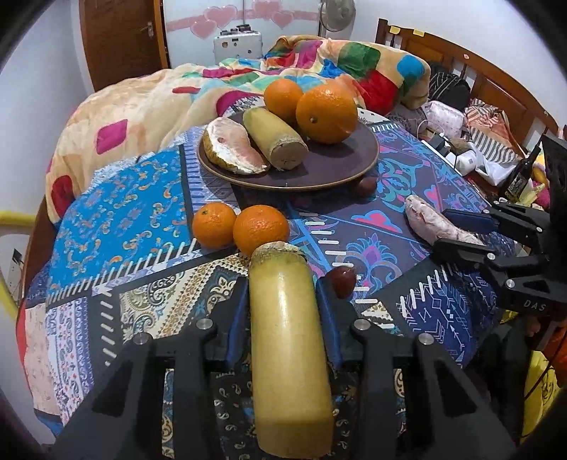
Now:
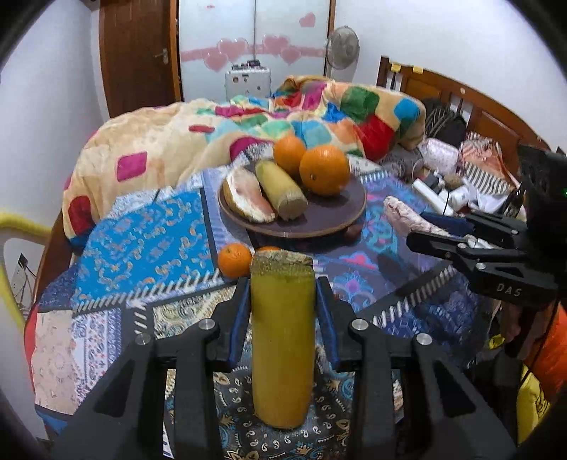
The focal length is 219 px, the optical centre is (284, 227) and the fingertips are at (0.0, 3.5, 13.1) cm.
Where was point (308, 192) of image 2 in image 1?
[308, 140]
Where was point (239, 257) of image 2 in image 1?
[219, 220]
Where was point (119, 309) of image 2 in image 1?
[86, 298]
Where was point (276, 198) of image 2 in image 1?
[268, 144]
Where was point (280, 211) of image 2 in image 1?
[272, 160]
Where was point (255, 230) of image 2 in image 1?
[242, 184]
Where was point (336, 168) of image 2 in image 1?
[341, 109]
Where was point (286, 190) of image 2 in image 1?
[281, 135]
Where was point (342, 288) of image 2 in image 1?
[358, 258]
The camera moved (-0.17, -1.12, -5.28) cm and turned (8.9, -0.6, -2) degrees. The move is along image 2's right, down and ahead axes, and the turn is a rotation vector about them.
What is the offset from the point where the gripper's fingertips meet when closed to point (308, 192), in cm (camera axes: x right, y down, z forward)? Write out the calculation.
Match in image 1: (308, 140)
Lens distortion: too large to triangulate
Depth by eye ≈ 29.7 cm
Right of the camera ≈ 3.4 cm
Down from the camera ≈ -4.9 cm
Offset = (right, down, depth) - fingertips = (3.4, -4.9, 29.7) - (0.0, 3.5, 13.1) = (3.4, -8.4, 16.6) cm
Between the fingers? no
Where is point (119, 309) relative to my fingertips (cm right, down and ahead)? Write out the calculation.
Match in image 1: (86, 298)
Lens distortion: too large to triangulate
Depth by eye ≈ 16.4 cm
Right of the camera ≈ -16.8 cm
Down from the camera ≈ 8.4 cm
Offset = (right, down, depth) - fingertips = (-16.8, 8.4, 16.4) - (0.0, 3.5, 13.1) = (-16.8, 4.9, 3.3) cm
Between the fingers? no
